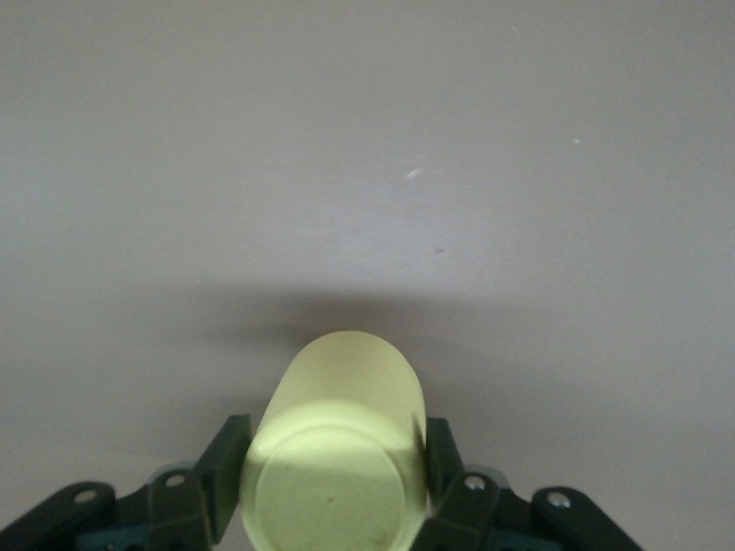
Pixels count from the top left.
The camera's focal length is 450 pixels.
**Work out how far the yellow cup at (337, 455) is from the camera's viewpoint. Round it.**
13 centimetres

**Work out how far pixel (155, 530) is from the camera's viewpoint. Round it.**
9 centimetres

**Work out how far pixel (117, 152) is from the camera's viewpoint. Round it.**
24 centimetres

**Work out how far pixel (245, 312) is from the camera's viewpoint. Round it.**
24 centimetres

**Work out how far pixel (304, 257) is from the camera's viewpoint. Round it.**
24 centimetres

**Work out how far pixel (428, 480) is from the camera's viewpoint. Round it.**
14 centimetres

